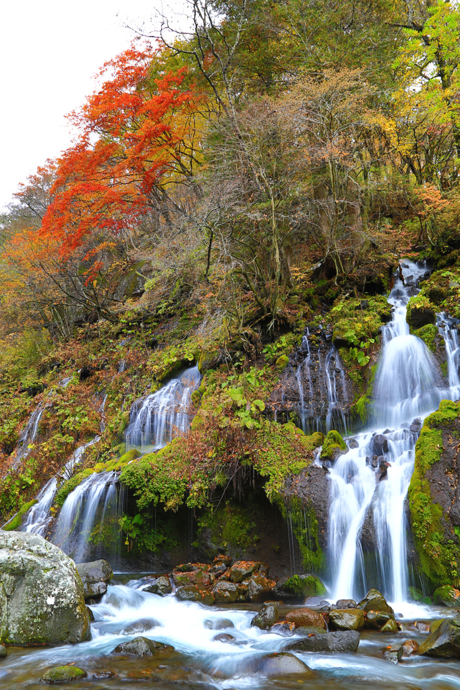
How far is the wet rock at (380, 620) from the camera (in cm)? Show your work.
Edge pixels: (364, 617), (392, 617)
Real span ≈ 34.3 cm
Apparent span = 392 - 364 = 28 px
Focal length ≈ 400 px
Distance = focal length · real span / apparent span = 400 · 34.3 / 28 = 490.0 cm
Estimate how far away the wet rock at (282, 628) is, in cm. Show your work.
Edge pixels: (270, 628), (293, 634)
Real span ≈ 30.6 cm
Apparent span = √((293 - 270)² + (634 - 628)²) = 24 px
Distance = focal length · real span / apparent span = 400 · 30.6 / 24 = 510.0 cm
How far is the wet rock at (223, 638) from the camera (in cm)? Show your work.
Edge pixels: (213, 636), (235, 640)
Real span ≈ 28.4 cm
Apparent span = √((235 - 213)² + (640 - 636)²) = 22 px
Distance = focal length · real span / apparent span = 400 · 28.4 / 22 = 516.4 cm
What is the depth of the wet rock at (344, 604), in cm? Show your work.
Edge pixels: (331, 605), (357, 604)
Real span ≈ 35.3 cm
Apparent span = √((357 - 331)² + (605 - 604)²) = 26 px
Distance = focal length · real span / apparent span = 400 · 35.3 / 26 = 543.1 cm
